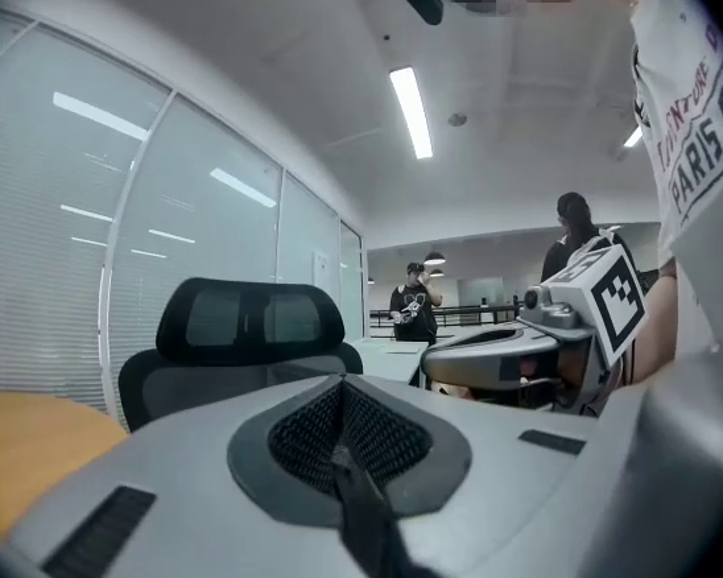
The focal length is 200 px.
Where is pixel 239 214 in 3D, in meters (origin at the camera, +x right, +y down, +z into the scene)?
(-0.813, -0.500, 1.137)

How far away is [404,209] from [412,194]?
30.2 cm

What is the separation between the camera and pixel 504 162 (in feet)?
8.935

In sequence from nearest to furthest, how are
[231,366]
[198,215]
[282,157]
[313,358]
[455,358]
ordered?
[455,358] → [231,366] → [313,358] → [198,215] → [282,157]

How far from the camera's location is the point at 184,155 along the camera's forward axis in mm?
726

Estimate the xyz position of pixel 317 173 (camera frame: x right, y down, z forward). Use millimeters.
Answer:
(-503, -1362, 2088)

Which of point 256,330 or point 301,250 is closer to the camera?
point 256,330

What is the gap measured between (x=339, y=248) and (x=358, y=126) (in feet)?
5.506

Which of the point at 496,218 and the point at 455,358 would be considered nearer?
the point at 455,358

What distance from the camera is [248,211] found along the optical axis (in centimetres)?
120.9

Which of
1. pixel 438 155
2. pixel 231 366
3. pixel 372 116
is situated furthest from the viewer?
pixel 438 155

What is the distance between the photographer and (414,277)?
229.8cm

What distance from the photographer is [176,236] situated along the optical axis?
2.467 feet

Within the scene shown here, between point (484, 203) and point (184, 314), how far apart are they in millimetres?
3785

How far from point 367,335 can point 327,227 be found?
75.71 inches

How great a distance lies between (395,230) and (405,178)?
0.987 m

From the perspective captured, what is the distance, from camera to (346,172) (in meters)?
2.892

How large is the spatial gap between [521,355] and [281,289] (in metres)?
0.434

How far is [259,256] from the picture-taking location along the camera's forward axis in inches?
51.27

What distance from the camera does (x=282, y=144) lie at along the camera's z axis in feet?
5.012

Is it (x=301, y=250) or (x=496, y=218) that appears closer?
(x=301, y=250)

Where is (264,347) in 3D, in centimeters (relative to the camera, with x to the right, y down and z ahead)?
(-20.2, 12.6, 38.2)

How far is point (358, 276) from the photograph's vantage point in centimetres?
317.9
